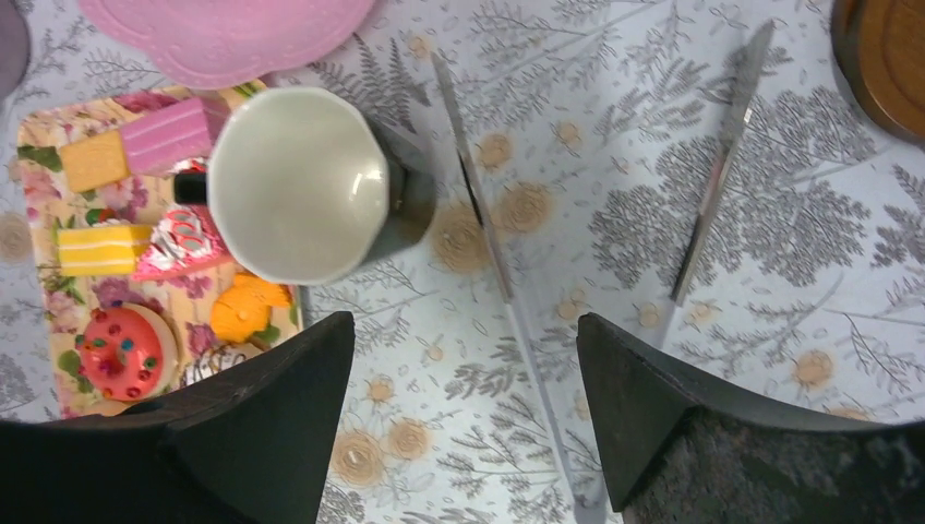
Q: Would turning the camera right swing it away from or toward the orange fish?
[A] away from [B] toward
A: A
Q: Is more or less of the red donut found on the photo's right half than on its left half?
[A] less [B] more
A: A
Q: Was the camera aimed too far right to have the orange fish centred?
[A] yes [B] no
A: A
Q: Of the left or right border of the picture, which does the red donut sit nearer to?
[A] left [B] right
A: A
